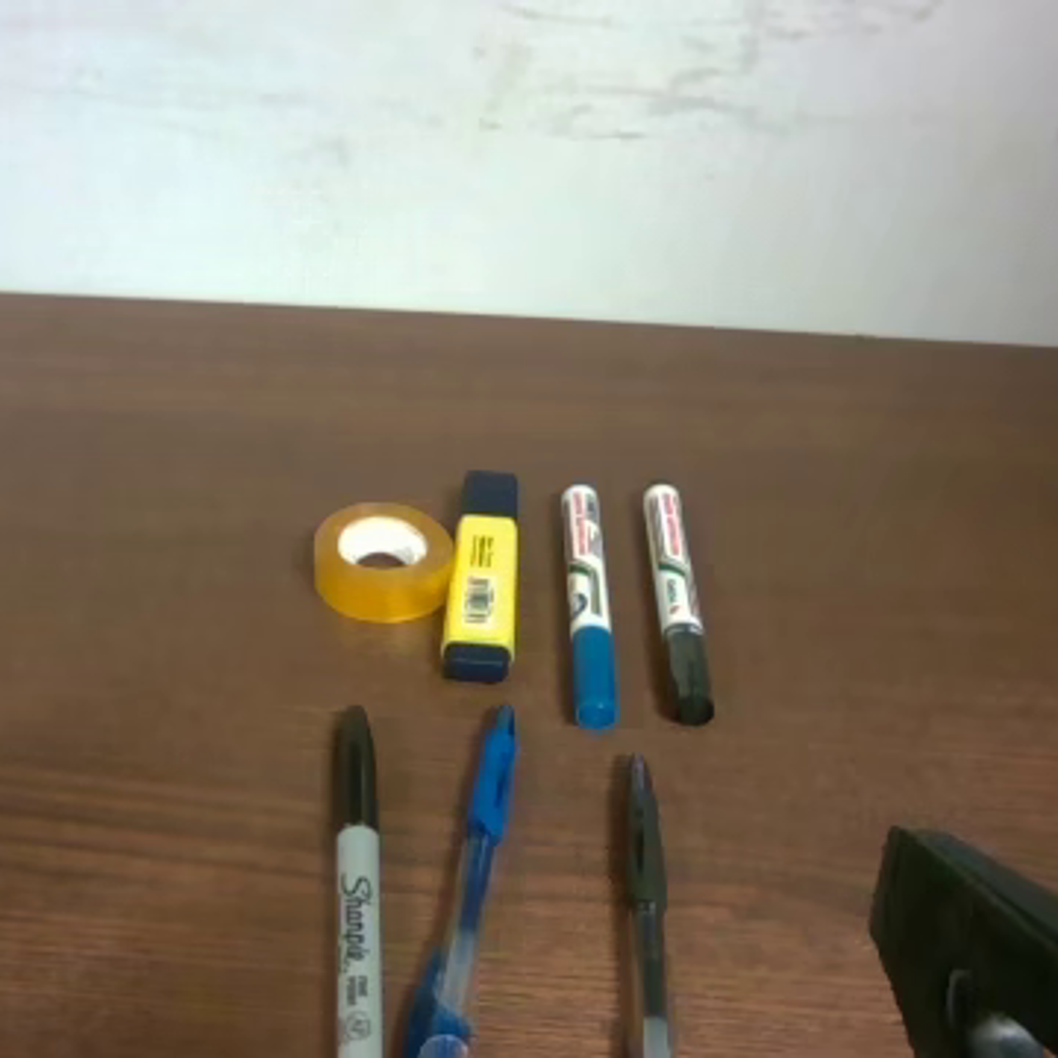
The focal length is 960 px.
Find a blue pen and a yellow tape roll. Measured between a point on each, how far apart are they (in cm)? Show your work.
Blue pen: at (592, 633), depth ≈ 34.8 cm
Yellow tape roll: at (395, 592), depth ≈ 36.6 cm
Gap in the image plane ≈ 7.4 cm
Depth gap = 36.6 - 34.8 = 1.8 cm
Distance = √(gap in the image plane² + depth gap²) = √(7.4² + 1.8²) = 7.6 cm
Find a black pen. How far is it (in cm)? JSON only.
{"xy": [650, 880], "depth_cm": 27.5}
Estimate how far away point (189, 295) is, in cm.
62.4
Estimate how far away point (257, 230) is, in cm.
59.7
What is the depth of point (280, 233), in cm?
59.7
